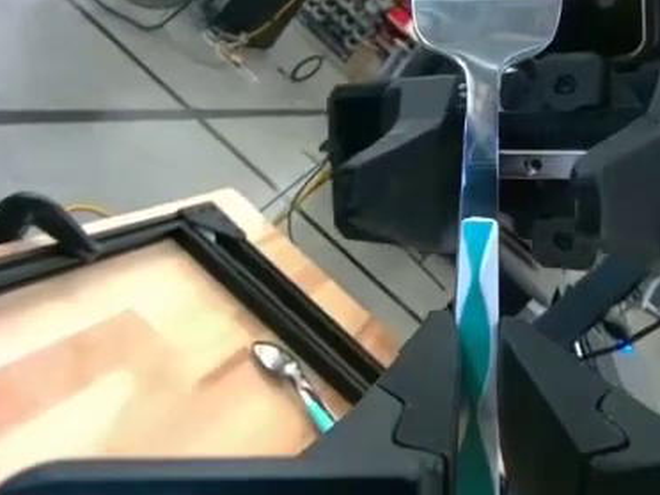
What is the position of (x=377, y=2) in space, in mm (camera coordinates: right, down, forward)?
(391, -2020, 4703)

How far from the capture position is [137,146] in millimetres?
2506

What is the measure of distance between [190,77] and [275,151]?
628 mm

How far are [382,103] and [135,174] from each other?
227.6 centimetres

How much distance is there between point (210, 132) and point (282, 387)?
2.605 m

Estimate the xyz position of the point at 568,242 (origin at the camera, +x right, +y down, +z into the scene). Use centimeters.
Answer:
(8.3, -0.2, 19.0)

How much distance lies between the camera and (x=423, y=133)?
15.8 centimetres

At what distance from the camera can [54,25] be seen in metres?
2.847

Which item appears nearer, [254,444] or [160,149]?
[254,444]

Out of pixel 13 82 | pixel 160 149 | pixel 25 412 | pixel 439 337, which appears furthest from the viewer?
pixel 160 149

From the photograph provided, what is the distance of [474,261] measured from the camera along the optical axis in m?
0.102

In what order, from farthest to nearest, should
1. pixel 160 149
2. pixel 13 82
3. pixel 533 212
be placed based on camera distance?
pixel 160 149 → pixel 13 82 → pixel 533 212

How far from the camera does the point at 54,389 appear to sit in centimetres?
42.9

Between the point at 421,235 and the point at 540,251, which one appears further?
the point at 540,251

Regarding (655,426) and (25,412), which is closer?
(655,426)

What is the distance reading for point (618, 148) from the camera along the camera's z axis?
109 mm

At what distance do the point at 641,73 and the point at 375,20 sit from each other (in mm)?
4951

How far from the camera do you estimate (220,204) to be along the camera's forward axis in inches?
29.13

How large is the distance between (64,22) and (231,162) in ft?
3.343

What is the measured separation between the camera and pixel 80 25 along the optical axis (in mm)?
3018

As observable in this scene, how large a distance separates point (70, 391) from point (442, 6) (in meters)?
0.404

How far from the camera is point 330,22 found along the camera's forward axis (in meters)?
4.876

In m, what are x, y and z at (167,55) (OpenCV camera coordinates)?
(-0.898, -1.081, 3.399)
